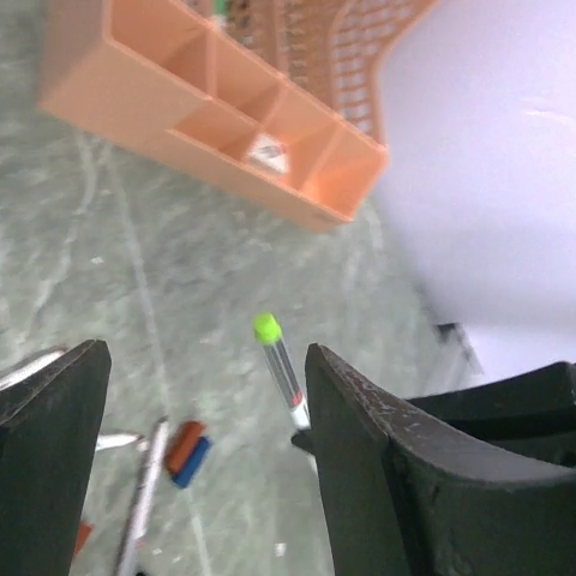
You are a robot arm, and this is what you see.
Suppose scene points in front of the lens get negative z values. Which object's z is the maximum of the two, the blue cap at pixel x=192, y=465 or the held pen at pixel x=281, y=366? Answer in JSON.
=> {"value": "the held pen"}
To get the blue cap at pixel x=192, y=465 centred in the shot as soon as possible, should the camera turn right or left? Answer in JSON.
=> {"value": "left"}
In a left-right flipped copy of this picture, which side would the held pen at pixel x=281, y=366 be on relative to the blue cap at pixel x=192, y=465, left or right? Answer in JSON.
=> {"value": "left"}
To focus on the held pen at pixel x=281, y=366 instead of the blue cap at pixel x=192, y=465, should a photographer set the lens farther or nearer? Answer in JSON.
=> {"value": "nearer"}
